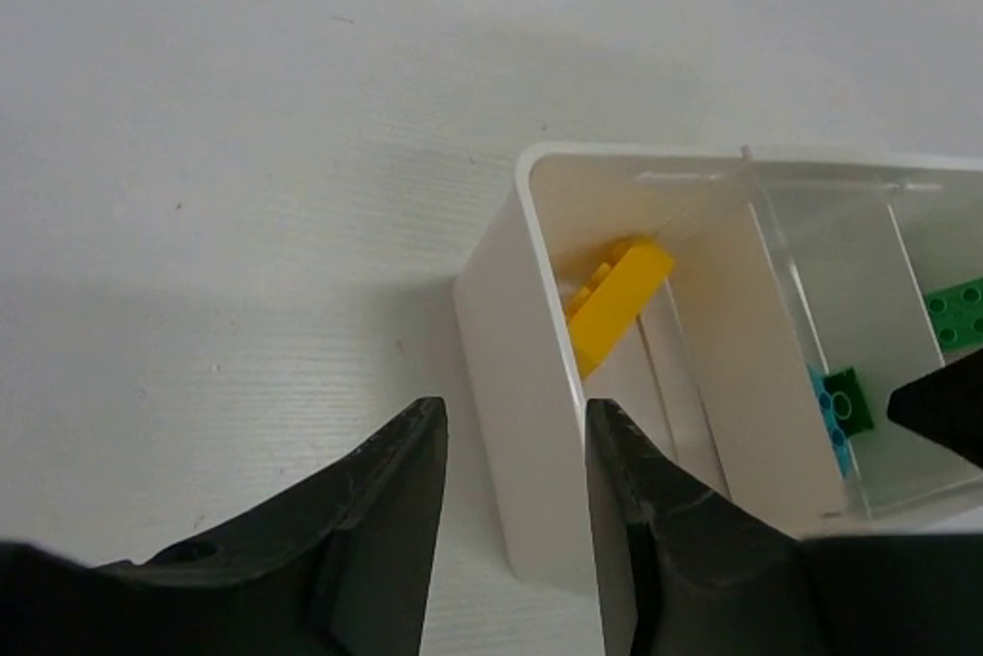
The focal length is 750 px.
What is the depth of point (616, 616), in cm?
10.0
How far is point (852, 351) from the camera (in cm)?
36.8
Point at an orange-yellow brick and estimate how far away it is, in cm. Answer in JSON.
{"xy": [608, 304], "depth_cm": 29.1}
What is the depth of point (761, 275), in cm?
29.7
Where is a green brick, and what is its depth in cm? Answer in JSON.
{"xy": [844, 389], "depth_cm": 36.1}
